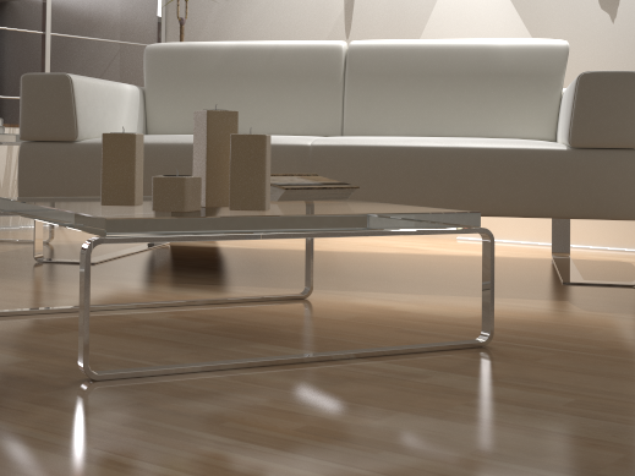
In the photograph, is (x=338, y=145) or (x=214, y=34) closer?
(x=338, y=145)

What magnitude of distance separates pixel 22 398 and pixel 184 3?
396 centimetres

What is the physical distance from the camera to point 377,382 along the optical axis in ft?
5.62

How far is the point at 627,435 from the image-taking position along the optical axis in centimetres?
144

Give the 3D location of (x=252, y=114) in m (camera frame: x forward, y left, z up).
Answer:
(3.62, 0.22, 0.42)

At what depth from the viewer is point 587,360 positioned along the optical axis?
1.94 m

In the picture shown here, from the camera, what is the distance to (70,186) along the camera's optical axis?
10.2ft

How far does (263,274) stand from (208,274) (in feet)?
0.52

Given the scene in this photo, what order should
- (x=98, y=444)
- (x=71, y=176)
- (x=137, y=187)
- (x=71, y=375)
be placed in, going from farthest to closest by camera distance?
1. (x=71, y=176)
2. (x=137, y=187)
3. (x=71, y=375)
4. (x=98, y=444)

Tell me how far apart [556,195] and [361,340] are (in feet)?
3.34

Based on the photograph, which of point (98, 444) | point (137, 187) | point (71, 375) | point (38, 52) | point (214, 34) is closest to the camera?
point (98, 444)

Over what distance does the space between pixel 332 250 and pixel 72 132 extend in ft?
3.78

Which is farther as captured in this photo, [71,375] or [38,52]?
[38,52]

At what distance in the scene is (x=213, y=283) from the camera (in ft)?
9.45

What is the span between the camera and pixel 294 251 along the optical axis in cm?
381

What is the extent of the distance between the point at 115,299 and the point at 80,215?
2.65 feet

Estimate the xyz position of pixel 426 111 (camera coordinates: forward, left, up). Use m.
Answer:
(3.52, -0.36, 0.42)

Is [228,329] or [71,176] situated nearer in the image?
[228,329]

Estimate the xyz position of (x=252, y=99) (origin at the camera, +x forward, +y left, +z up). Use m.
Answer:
(3.63, 0.22, 0.47)

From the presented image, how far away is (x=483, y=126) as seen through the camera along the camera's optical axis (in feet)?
11.4

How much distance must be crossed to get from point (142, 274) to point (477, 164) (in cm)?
98

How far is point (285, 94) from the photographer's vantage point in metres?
3.61

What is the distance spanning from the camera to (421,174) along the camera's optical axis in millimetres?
2930
